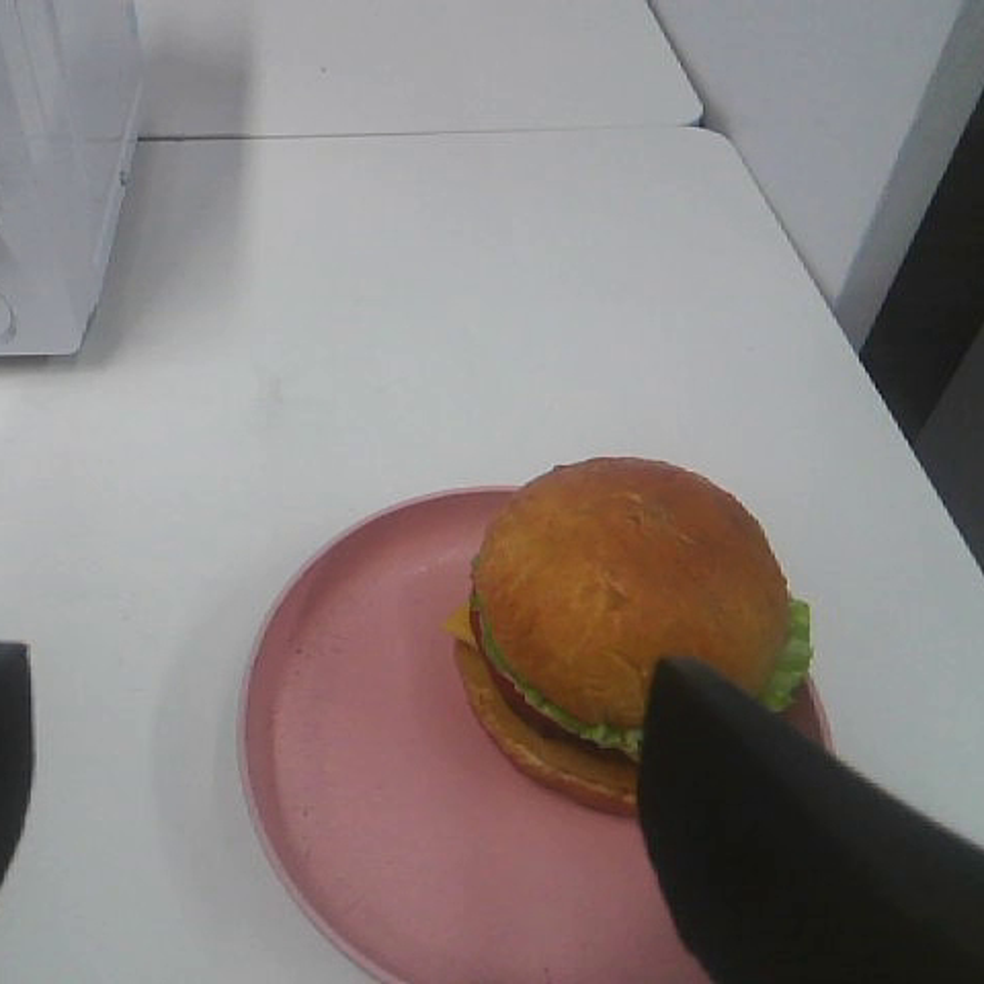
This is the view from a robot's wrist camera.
- How far is the round pink plate at (370, 802) in front of your fingers, counting only the direction they point?
- Estimated 19.7 centimetres.
- how much to nudge the hand left or right for the round pink plate at (370, 802)
- Looks like 1.1 centimetres to the right.
- Given the wrist camera frame, should the end effector be moved up or down to point directly at the round pink plate at (370, 802)?
- Down, in the camera frame.
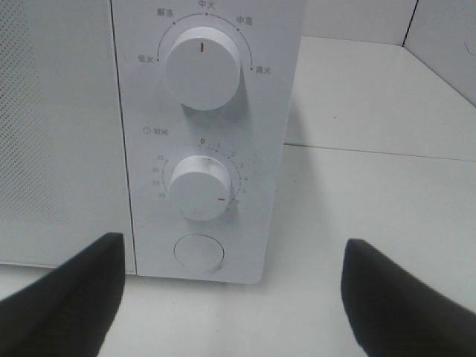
- How far is the round button at (198, 252) in front of your fingers, counting only the direction they point?
- Estimated 12.3 centimetres.
- how much to nudge the hand left or right for the round button at (198, 252)
- Looks like 2.5 centimetres to the left.
